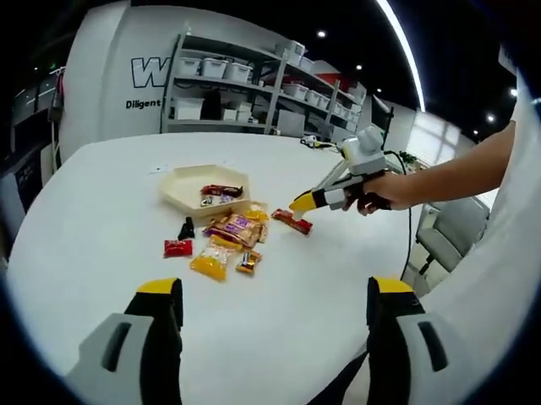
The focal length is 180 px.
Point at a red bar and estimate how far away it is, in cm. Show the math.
Location: (292, 222)
Edge pixels: (275, 211), (310, 230)
Apparent size = sqrt((310 - 275)**2 + (230 - 211)**2) = 40 px
Real size ~ 8.2 cm
Depth = focal length * real size / apparent size = 180 * 8.2 / 40 = 36.9 cm
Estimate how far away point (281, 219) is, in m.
0.368
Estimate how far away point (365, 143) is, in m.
0.254
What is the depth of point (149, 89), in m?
1.606
